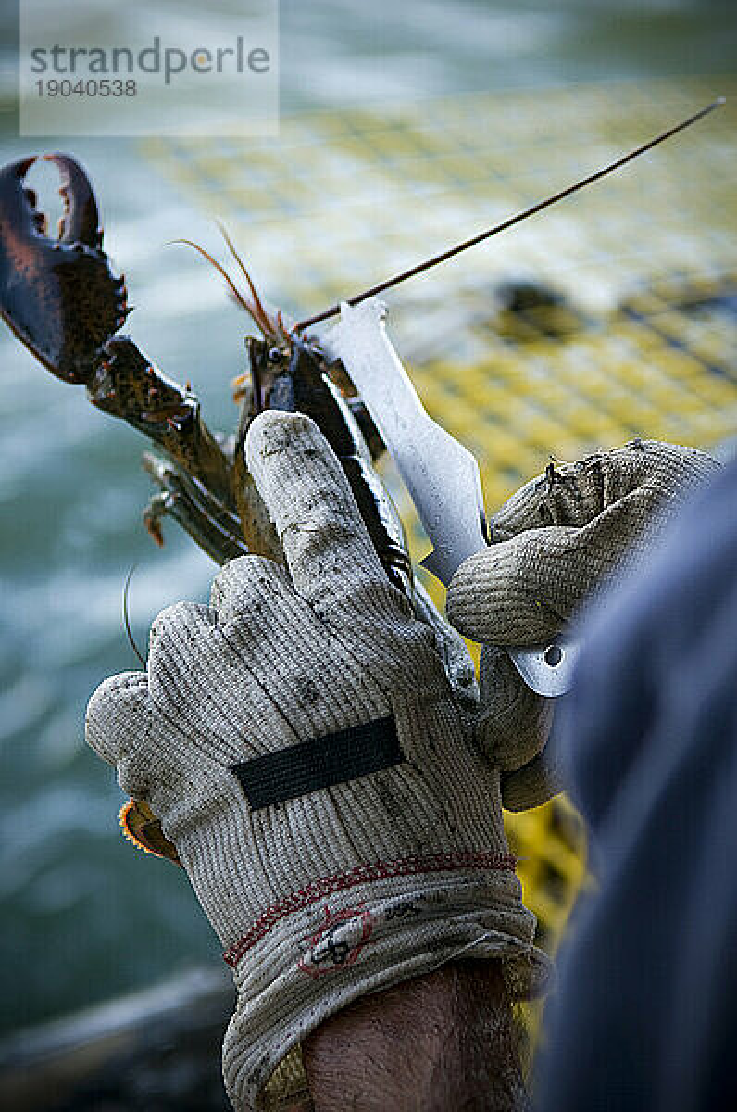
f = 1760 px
the metal blade @ (x=432, y=471) camera distance: 68 cm
the dirty work glove @ (x=558, y=582) camera distance: 58 cm
the point at (x=463, y=894) camera distance: 56 cm
the point at (x=302, y=838) camera distance: 56 cm
the point at (x=371, y=833) camera distance: 56 cm
the point at (x=260, y=923) camera distance: 56 cm
spatial distance the metal blade @ (x=432, y=471) to the dirty work glove @ (x=558, y=582): 11 cm
spatial distance the point at (x=260, y=923) to the point at (x=302, y=838): 3 cm
